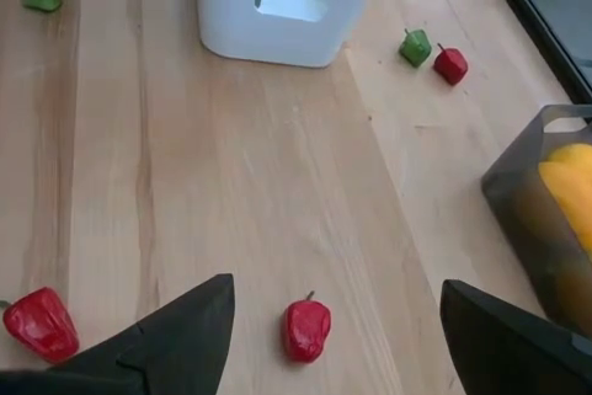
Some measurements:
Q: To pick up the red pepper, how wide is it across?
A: 29mm
